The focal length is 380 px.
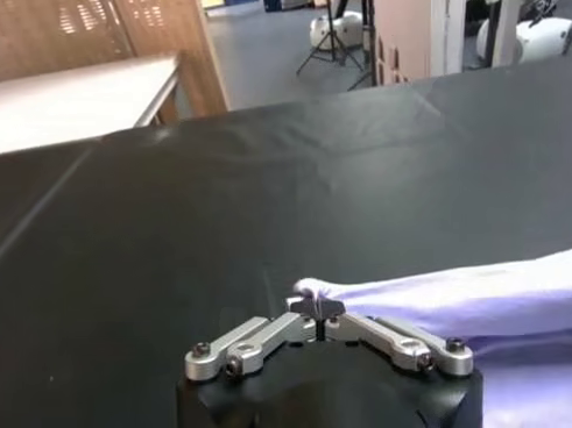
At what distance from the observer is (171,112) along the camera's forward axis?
1.178 metres

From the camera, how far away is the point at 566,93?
1.589 feet

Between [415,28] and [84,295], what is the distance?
135.5 centimetres

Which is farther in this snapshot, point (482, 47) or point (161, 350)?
point (482, 47)

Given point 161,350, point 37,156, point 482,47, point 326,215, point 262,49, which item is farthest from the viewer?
point 262,49

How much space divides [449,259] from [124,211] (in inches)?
13.86

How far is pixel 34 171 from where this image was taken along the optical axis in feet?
1.909

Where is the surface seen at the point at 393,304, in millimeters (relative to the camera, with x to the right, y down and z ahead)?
(70, 59, 246)

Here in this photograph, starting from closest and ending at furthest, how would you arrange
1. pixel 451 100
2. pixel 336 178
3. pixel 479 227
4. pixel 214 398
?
pixel 214 398 < pixel 479 227 < pixel 336 178 < pixel 451 100

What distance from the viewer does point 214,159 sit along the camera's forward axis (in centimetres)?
50.6

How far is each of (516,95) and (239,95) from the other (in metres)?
2.861

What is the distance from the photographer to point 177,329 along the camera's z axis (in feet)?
0.982

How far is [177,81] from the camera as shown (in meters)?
1.126

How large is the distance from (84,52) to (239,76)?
2.407 metres

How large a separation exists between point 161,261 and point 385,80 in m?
1.714

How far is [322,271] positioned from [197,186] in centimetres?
21.4

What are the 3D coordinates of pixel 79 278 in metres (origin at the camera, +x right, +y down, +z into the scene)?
(-0.196, 0.061, 0.369)

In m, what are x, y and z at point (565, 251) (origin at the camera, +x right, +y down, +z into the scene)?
(0.212, 0.029, 0.279)

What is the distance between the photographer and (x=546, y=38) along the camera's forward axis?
236.4 centimetres

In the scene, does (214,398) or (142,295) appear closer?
(214,398)

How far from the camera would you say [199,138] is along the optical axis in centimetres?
56.7

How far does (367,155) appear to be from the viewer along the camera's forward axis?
1.474ft
